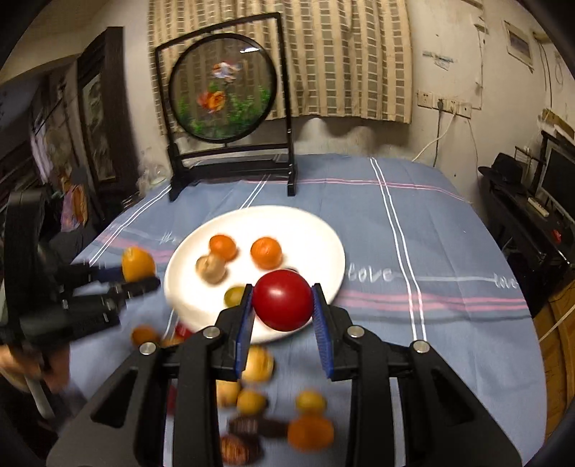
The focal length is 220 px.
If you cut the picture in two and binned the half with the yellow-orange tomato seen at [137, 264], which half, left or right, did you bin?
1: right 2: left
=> 2
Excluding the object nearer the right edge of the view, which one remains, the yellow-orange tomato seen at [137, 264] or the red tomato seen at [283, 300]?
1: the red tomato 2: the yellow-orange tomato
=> 2
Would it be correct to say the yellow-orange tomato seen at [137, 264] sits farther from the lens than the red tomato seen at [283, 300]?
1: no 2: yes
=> 2
